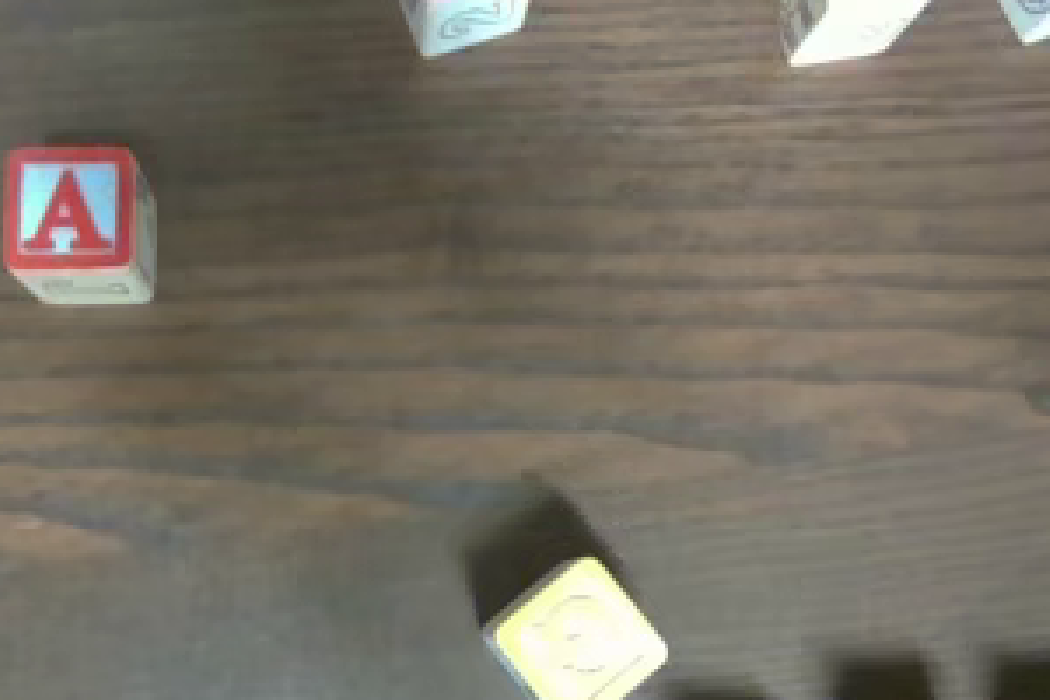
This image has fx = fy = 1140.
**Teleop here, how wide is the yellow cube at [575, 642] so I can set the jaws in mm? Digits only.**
31

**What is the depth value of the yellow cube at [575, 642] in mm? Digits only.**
261

